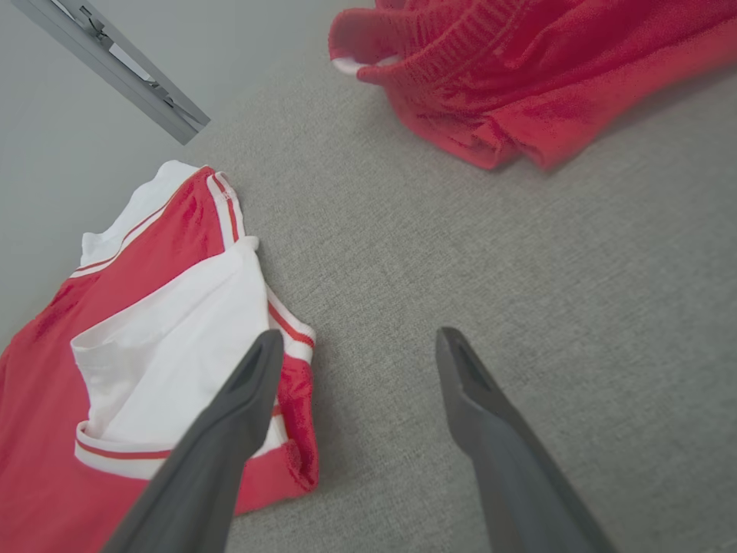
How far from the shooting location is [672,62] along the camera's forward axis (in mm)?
128

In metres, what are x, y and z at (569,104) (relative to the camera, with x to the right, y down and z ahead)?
(0.075, -0.064, 0.142)

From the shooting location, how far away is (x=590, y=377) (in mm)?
106

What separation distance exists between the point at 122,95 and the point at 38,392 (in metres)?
0.529

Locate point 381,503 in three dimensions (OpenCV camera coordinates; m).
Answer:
(0.004, 0.070, 0.117)

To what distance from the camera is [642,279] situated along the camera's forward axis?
0.109 metres

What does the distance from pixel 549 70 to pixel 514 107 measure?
0.055 ft

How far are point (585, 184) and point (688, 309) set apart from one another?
51 mm

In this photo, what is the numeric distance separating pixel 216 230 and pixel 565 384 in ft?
0.661

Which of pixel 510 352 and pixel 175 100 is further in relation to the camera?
pixel 175 100

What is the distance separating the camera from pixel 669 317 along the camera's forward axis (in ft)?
0.335

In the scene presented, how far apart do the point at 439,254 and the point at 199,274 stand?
0.134 metres

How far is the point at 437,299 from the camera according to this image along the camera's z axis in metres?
0.143

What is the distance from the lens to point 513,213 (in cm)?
14.2

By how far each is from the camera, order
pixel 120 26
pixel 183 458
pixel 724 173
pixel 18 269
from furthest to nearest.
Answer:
pixel 18 269 > pixel 120 26 > pixel 724 173 > pixel 183 458

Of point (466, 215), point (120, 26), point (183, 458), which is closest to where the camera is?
point (183, 458)

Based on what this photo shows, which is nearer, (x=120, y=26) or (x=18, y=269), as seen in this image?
(x=120, y=26)

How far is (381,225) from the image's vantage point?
0.564ft

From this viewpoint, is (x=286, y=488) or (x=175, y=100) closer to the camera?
(x=286, y=488)

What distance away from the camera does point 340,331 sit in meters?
0.157

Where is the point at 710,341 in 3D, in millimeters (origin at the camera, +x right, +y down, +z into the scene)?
(86, 16, 95)

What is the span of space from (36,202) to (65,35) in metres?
0.302

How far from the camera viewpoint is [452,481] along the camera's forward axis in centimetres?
11.0
